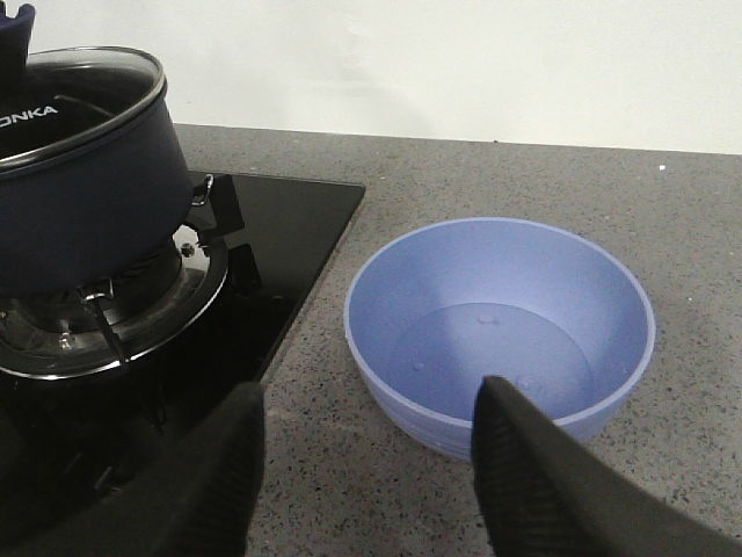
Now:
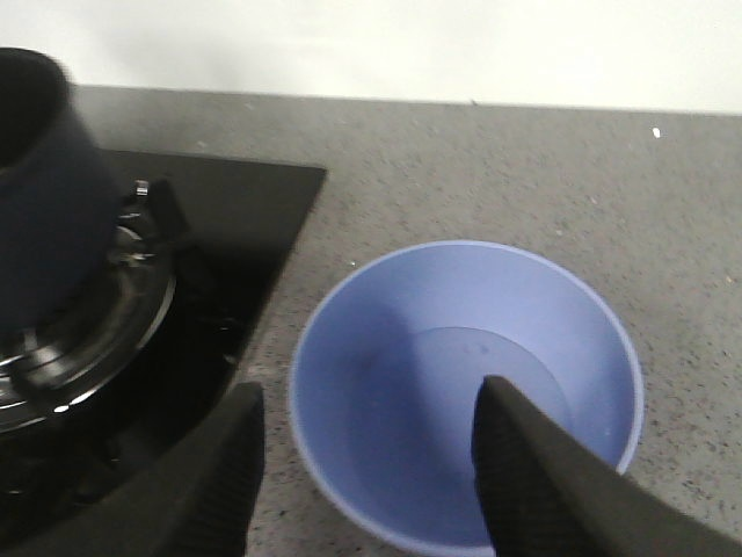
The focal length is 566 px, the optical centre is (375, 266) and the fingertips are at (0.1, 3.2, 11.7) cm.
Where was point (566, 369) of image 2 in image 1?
[586, 334]
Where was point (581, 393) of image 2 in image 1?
[600, 352]
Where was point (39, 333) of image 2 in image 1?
[114, 288]
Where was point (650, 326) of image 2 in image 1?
[662, 314]
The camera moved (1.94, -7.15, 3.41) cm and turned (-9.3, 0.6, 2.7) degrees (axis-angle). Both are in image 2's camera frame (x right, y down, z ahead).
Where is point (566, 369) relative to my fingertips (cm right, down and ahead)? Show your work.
Same point in image 1: (586, 334)
Lens distortion: small
Without the rotation = (586, 334) rotated by (9.3, -0.6, -2.7) degrees = (579, 232)
Shift in y = 232 - 369 = -137 px
Pixels from centre = 232 - 266 = -34 px
Depth = (focal length * move down - pixels from centre * move ahead) / shift = (566 * (-7.15) - (-34) * 3.41) / (-137) = (-4046.9 - (-115.94)) / (-137) = -3930.96 / (-137) = 28.7 cm
Right of the camera = (x - centre x) * depth / focal length = (566 - 375) * 28.7 / 566 = 9.7 cm
Down from the camera = (y - centre y) * depth / focal length = (369 - 266) * 28.7 / 566 = 5.2 cm
Offset = (right, down, depth) - fingertips = (9.7, 5.2, 28.7) - (0.1, 3.2, 11.7) = (9.6, 2.0, 17.0) cm
Between the fingers? no
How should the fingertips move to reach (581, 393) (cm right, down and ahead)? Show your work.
Same point in image 1: (600, 352)
Lens distortion: small
Without the rotation = (600, 352) rotated by (9.3, -0.6, -2.7) degrees = (593, 249)
Shift in y = 249 - 393 = -144 px
Pixels from centre = 249 - 266 = -17 px
Depth = (focal length * move down - pixels from centre * move ahead) / shift = (566 * (-7.15) - (-17) * 3.41) / (-144) = (-4046.9 - (-57.97)) / (-144) = -3988.93 / (-144) = 27.7 cm
Right of the camera = (x - centre x) * depth / focal length = (581 - 375) * 27.7 / 566 = 10.1 cm
Down from the camera = (y - centre y) * depth / focal length = (393 - 266) * 27.7 / 566 = 6.2 cm
Offset = (right, down, depth) - fingertips = (10.1, 6.2, 27.7) - (0.1, 3.2, 11.7) = (10.0, 3.0, 16.0) cm
Between the fingers? no
